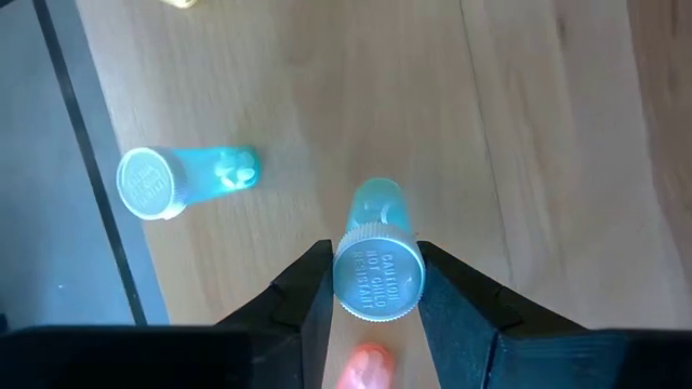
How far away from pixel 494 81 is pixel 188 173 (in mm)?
124

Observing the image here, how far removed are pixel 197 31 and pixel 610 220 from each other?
0.20 metres

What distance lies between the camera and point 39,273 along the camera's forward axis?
1.75 meters

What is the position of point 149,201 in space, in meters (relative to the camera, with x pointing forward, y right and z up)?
(0.126, -0.072, -0.001)

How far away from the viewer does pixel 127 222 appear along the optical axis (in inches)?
59.38

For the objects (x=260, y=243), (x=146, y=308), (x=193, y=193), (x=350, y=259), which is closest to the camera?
(x=350, y=259)

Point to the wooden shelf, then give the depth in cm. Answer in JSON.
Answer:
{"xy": [508, 130], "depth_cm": 14.0}

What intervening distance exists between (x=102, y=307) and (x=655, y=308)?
2067 mm

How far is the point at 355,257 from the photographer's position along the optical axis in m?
0.09

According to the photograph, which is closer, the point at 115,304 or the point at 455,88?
the point at 455,88

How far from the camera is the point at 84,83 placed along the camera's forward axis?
143.1 cm

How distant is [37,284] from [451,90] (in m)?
2.35

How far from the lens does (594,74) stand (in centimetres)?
12.8

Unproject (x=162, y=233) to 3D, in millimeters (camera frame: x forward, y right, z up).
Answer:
(204, -108, -21)

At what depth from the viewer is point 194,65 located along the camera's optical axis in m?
0.18

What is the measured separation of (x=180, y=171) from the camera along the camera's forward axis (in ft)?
0.41

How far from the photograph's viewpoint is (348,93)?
0.16 meters
